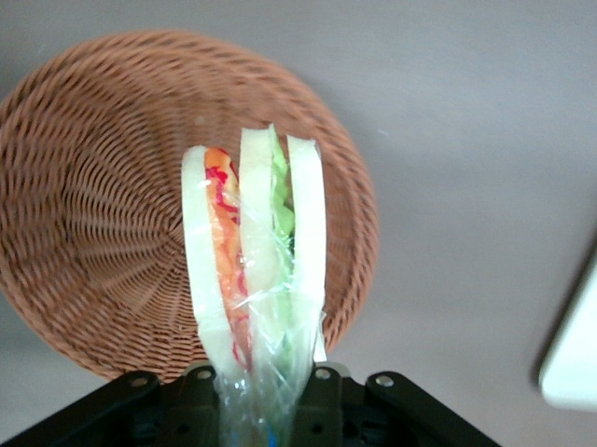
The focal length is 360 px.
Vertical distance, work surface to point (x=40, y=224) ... 26 millimeters
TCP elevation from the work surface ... 169 millimeters
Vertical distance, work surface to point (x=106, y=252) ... 15 millimeters
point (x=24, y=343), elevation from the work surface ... 0 millimeters
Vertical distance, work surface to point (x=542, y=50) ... 0 millimeters
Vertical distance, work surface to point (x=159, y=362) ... 36 millimeters
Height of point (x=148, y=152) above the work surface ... 15 millimeters
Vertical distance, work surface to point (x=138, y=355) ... 36 millimeters
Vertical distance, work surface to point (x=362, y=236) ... 60 millimeters
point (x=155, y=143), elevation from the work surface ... 15 millimeters
